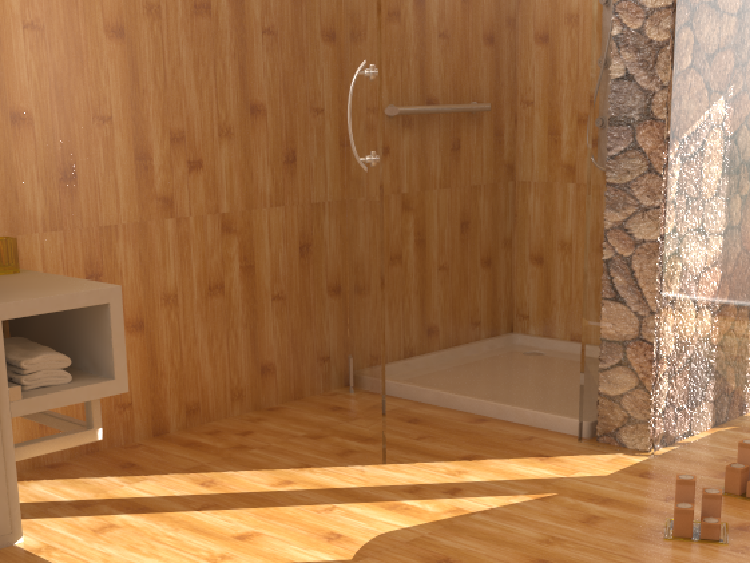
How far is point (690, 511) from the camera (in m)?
2.686
